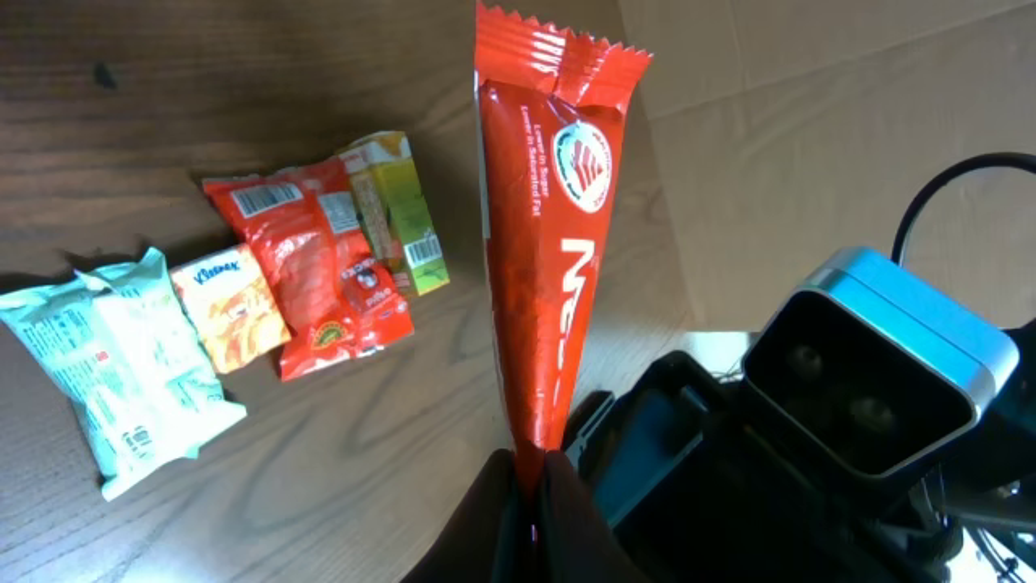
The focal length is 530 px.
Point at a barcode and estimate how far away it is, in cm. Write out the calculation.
Location: (256, 200)
Edges: (237, 206), (294, 186)
Apparent size = √((294 − 237)² + (206 − 186)²) = 60 px
Physical size ≈ 4.1 cm
Distance from the camera = focal length × physical size ÷ apparent size = 530 × 4.1 ÷ 60 = 36.2 cm
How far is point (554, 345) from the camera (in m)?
0.090
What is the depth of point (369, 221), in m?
0.432
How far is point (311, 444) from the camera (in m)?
0.415
